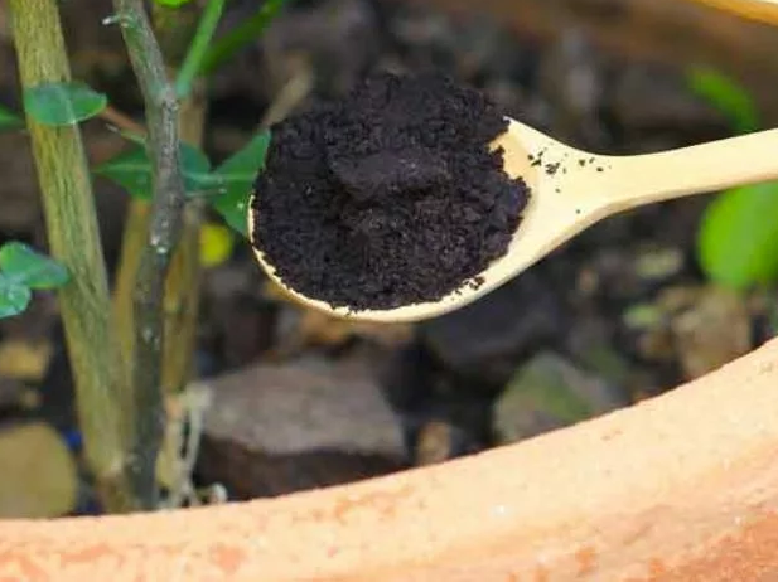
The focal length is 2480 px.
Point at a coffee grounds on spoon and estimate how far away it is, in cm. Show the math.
Pixel: (386, 193)
Edge pixels: (256, 241), (501, 153)
Apparent span = √((501 - 256)² + (241 - 153)²) = 260 px
Real span ≈ 5.0 cm
Depth = focal length × real span / apparent span = 2480 × 5.0 / 260 = 47.7 cm
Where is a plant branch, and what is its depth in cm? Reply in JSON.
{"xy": [156, 221], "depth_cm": 46.8}
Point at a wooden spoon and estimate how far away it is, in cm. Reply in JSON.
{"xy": [764, 159], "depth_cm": 47.8}
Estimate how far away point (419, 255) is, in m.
0.471
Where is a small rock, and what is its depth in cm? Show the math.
Pixel: (298, 430)
Edge pixels: (203, 436), (402, 422)
Apparent span = √((402 - 203)² + (436 - 422)²) = 199 px
Real span ≈ 4.6 cm
Depth = focal length × real span / apparent span = 2480 × 4.6 / 199 = 57.3 cm
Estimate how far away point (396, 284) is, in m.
0.472
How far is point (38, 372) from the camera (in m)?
0.617
